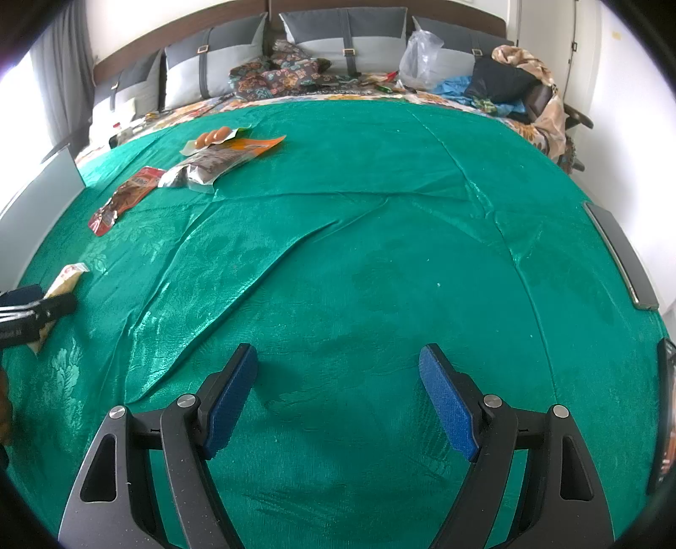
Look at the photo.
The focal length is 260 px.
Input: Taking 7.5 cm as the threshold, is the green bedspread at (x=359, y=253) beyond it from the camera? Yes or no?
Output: Yes.
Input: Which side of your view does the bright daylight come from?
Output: The left side.
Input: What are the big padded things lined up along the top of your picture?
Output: They are cushions resting against the headboard.
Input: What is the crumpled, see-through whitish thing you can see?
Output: It is a plastic bag.
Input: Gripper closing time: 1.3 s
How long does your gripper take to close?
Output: My gripper takes 1.3 s to close.
